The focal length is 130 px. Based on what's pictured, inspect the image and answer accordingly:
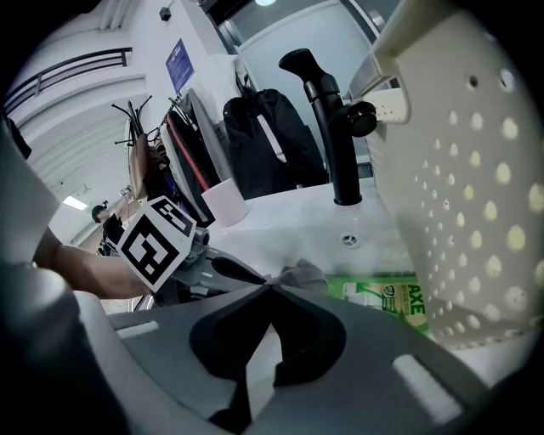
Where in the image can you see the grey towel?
[303,274]

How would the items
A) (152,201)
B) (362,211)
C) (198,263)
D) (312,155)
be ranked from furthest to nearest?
(312,155) → (362,211) → (198,263) → (152,201)

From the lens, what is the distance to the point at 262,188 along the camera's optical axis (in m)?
0.43

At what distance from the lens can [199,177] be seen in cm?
59.4

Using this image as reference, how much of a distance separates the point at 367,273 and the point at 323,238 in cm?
9.3

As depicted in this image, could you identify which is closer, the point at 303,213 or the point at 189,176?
the point at 303,213

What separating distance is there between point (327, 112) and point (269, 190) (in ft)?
1.04

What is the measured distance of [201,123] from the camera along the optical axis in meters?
0.45

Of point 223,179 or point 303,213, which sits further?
point 223,179

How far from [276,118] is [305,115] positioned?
596mm

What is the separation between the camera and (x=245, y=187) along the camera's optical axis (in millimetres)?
452

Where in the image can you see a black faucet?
(336, 118)

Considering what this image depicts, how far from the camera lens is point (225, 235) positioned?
0.29m

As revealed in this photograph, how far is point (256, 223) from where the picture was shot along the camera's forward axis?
263 millimetres

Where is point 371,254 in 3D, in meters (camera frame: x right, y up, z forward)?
(0.141, -0.049, 0.154)

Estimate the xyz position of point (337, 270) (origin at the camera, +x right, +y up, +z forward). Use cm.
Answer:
(11.1, -8.5, 19.5)

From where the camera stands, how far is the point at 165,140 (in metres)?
0.54

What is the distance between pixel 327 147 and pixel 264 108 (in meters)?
0.43

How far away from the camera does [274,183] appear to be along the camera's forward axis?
1.386 feet
